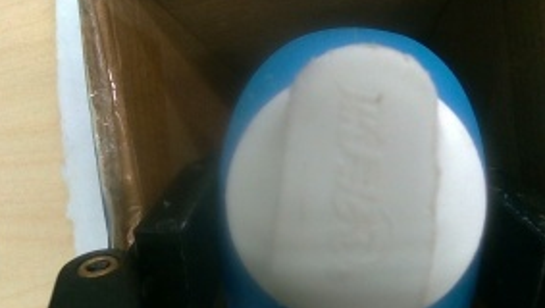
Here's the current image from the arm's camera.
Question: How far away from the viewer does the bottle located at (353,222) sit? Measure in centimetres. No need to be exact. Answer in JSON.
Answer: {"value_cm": 6}

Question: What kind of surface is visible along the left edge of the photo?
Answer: A light wood-like surface

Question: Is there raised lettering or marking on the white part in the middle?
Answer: Yes, there is.

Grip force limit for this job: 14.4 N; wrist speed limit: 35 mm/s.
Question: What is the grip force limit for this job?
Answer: 14.4 N

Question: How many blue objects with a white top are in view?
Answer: There is one.

